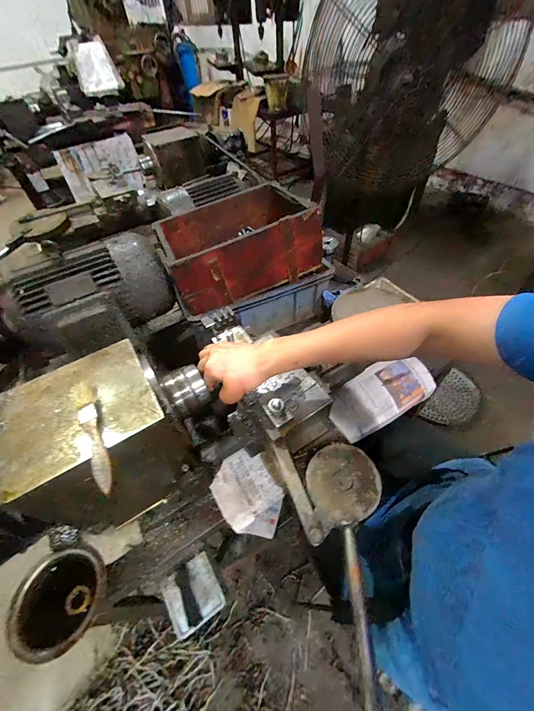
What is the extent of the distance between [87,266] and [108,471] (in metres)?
0.46

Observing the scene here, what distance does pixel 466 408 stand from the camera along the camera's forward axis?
1.41 meters

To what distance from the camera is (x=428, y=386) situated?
685mm

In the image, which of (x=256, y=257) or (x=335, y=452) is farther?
(x=256, y=257)

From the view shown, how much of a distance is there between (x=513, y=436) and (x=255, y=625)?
1.24m

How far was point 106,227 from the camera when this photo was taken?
1.11 meters

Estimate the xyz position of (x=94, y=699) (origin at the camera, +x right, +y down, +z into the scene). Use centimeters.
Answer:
(-49.3, 98.4, 83.0)

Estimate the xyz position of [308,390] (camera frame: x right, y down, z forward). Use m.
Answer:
(0.067, 0.057, 0.469)

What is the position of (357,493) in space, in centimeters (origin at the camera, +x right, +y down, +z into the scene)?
(12.3, 18.8, 39.5)

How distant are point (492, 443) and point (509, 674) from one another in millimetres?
1207

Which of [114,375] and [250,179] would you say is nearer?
[114,375]

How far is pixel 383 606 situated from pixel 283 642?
30.49 inches

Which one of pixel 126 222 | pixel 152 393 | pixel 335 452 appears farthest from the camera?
pixel 126 222

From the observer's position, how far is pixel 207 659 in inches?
36.22

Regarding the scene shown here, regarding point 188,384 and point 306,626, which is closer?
point 188,384

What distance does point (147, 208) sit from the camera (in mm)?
1135

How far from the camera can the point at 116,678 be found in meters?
0.86

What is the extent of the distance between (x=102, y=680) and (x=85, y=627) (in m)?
0.78

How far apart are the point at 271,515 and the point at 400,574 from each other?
36.6 cm

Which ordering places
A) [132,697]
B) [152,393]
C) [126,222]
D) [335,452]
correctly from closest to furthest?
[152,393] → [335,452] → [132,697] → [126,222]

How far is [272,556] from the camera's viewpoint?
107.5 cm

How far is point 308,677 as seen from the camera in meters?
0.90

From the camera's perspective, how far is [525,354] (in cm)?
27.4
